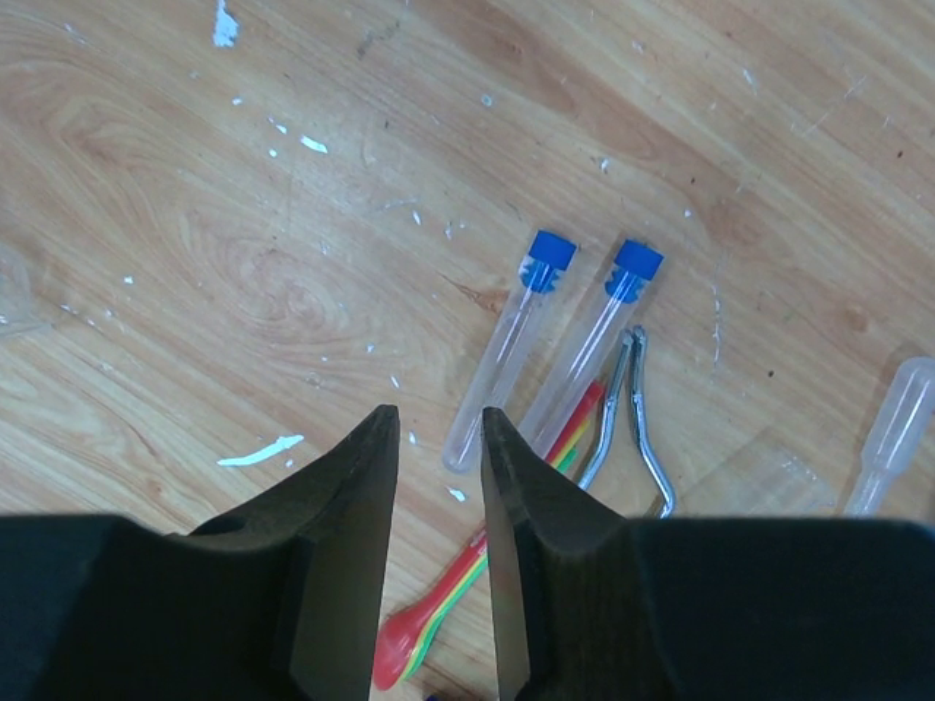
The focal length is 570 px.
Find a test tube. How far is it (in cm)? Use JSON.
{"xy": [547, 262], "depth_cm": 16.6}
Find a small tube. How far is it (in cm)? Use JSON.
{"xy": [903, 416], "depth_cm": 17.8}
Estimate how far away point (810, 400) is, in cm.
18.4
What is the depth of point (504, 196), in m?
0.174
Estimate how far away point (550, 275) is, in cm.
16.9
